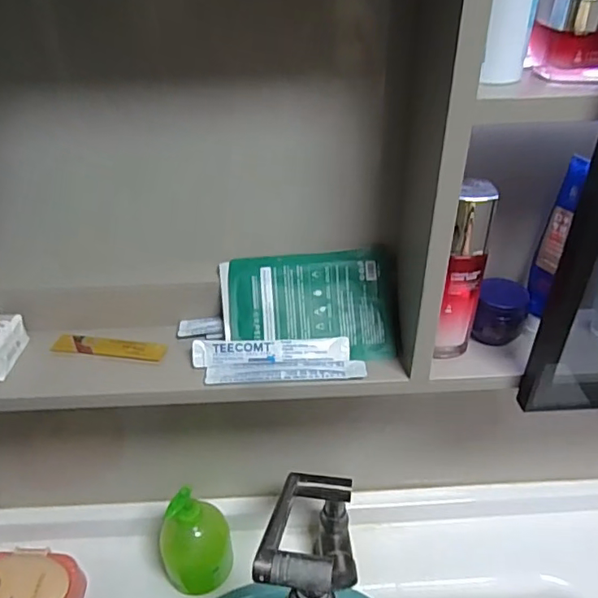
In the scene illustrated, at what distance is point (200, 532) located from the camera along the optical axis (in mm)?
636

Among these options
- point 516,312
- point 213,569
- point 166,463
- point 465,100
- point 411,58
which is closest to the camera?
point 465,100

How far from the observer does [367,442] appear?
1043mm

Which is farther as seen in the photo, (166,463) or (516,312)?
(166,463)

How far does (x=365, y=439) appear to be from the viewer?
1042 millimetres

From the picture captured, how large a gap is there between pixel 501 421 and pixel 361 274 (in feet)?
2.102

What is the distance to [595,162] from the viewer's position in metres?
0.354

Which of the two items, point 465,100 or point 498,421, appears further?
point 498,421

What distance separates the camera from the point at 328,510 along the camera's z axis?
63.2cm

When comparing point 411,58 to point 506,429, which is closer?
point 411,58

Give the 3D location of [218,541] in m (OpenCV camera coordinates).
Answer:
(-0.097, 0.294, 0.648)

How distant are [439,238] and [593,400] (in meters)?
0.231

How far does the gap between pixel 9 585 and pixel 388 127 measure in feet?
2.152

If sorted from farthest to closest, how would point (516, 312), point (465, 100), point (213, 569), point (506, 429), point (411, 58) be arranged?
point (506, 429)
point (213, 569)
point (516, 312)
point (411, 58)
point (465, 100)

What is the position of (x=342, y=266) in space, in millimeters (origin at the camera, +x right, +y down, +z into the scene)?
(41, -30, 505)

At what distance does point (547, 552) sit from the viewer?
2.561ft

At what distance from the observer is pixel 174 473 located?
2.940ft

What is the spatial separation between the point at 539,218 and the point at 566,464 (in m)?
0.621

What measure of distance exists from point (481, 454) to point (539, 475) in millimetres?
104

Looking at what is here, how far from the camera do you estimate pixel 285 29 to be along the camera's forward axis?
92.2 centimetres

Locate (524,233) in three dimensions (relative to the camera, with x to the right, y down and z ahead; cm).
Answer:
(21.2, -6.2, 50.3)

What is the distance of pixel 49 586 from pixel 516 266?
639mm

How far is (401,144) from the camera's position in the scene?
45.4 cm
